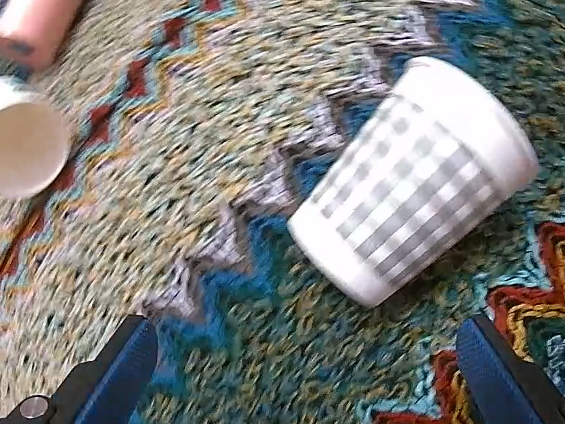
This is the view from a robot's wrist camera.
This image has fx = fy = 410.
### Which would survive longer if the image were gradually cropped from the left: the grey-and-white checked paper cup at 409,182 or the pink cup at 43,4?
the grey-and-white checked paper cup

### In a Ken Burns effect going from the grey-and-white checked paper cup at 409,182 to the white paper cup at 16,145, does the view drift right or left?
left

### Is a left pan the correct fix for the pink cup at 43,4 being off-centre?
yes

